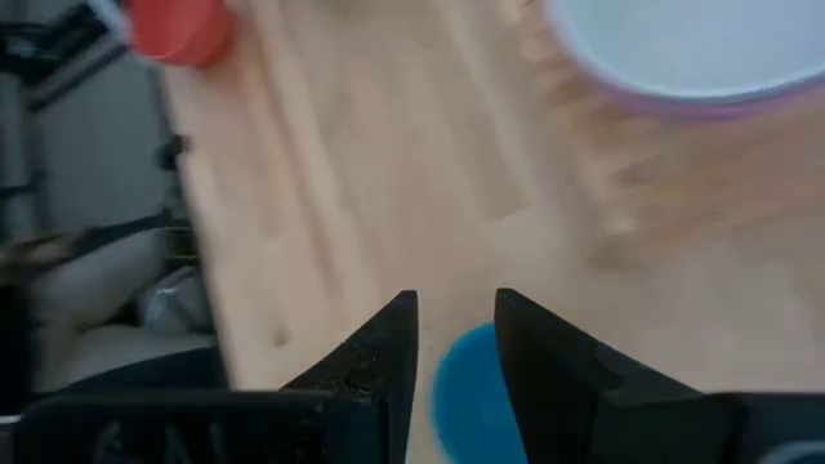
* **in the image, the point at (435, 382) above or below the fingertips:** below
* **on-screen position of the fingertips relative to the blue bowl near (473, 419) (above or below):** above
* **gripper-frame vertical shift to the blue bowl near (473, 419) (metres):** 0.25 down
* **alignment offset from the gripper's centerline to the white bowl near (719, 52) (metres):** 0.13 to the right; 0.07 up
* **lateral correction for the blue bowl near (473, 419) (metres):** 0.05 to the right
